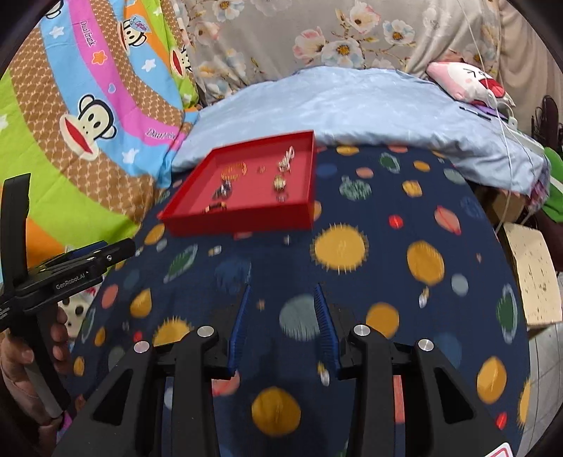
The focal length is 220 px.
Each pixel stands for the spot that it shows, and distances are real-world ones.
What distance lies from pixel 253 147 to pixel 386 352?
46.8 cm

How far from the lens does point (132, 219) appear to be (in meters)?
0.42

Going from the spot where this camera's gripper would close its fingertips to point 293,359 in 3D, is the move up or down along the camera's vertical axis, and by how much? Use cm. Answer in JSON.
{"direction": "down", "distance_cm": 8.0}

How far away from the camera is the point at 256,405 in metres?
0.16

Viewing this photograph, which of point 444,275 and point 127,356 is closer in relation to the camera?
point 127,356

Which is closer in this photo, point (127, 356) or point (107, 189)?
point (127, 356)

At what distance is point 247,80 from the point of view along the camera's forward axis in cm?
98.8

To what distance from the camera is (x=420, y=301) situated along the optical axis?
0.19 meters

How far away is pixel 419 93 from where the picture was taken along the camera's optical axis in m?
0.62

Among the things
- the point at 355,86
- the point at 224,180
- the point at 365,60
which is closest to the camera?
the point at 224,180

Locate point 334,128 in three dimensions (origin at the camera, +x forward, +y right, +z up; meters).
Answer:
(0.425, 0.113, 0.236)

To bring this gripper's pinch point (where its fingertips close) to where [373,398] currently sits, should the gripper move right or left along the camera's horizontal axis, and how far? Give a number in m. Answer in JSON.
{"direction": "right", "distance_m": 0.024}

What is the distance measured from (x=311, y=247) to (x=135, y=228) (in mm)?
405

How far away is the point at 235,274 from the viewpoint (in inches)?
10.35

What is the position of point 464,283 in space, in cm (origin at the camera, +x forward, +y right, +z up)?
(18.1, 20.7, -5.4)

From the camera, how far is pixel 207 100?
3.407ft

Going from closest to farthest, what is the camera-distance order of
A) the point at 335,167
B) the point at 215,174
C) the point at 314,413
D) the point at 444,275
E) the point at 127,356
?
the point at 127,356 < the point at 314,413 < the point at 444,275 < the point at 335,167 < the point at 215,174

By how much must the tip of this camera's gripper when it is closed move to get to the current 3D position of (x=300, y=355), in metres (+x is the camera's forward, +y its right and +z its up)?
(0.056, 0.016, -0.076)

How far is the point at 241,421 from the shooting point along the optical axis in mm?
147

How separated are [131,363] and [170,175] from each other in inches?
22.43

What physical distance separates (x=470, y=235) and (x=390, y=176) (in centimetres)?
16.8

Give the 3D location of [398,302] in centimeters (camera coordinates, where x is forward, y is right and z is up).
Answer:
(19.5, 11.9, -6.7)

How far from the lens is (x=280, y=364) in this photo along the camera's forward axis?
0.600 feet

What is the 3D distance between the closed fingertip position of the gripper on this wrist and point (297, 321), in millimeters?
96

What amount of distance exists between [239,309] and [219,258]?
8.24 inches

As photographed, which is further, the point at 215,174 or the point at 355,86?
the point at 355,86

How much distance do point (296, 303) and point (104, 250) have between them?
0.20 m
